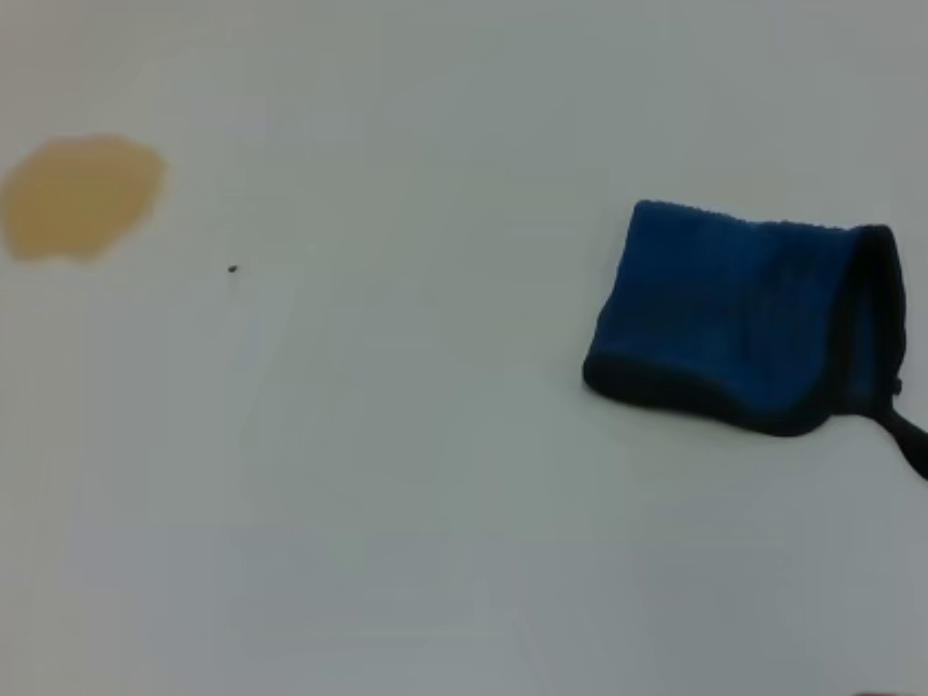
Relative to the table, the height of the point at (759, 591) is 0.0 centimeters.
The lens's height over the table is 47.0 centimeters.
